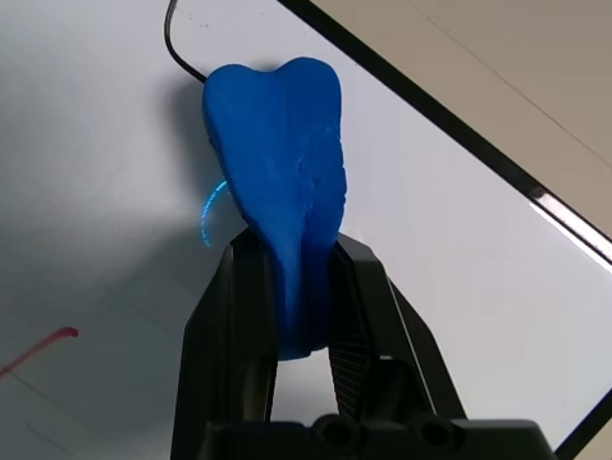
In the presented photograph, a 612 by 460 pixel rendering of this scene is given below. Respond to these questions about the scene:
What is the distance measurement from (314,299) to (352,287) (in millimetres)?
19

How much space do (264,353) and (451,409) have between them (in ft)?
0.103

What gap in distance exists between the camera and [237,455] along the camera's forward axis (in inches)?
2.51

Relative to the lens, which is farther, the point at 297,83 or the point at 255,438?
the point at 297,83

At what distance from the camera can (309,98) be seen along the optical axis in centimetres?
14.0

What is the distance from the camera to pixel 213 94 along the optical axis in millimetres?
135

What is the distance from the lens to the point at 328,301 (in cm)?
11.9

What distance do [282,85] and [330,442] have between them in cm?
10.1

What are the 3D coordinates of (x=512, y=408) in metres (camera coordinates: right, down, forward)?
(0.082, 0.070, 0.204)

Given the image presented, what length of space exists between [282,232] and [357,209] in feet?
0.265

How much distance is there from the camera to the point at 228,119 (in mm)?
132

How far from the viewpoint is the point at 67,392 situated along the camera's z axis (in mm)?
180

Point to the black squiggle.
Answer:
[167, 31]

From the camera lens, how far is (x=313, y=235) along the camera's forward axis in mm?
122

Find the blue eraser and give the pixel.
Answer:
(279,150)

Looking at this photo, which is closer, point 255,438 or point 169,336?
point 255,438

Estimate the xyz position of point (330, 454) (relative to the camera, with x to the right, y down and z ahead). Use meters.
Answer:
(0.003, 0.029, 0.066)

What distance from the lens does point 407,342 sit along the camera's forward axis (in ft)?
0.298
